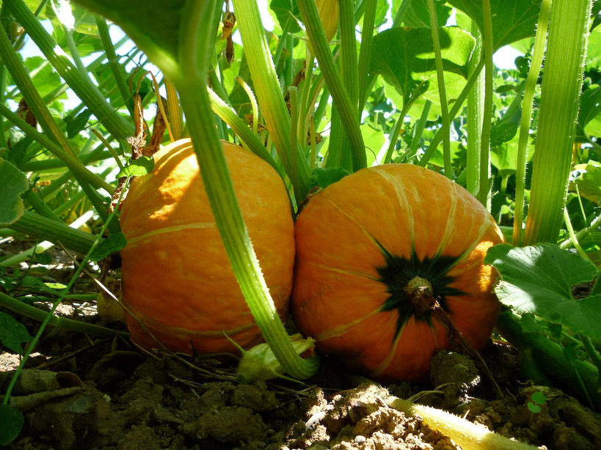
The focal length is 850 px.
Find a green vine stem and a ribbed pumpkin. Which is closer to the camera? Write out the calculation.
Green vine stem: at (474, 116), depth: about 128.6 cm
Ribbed pumpkin: at (392, 270), depth: about 94.9 cm
Compare the depths: 94.9 < 128.6
Answer: ribbed pumpkin
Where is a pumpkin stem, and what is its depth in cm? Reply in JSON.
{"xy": [463, 344], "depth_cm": 92.6}
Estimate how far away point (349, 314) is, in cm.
95.0
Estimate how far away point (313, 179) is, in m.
1.073
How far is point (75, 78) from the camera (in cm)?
110.8
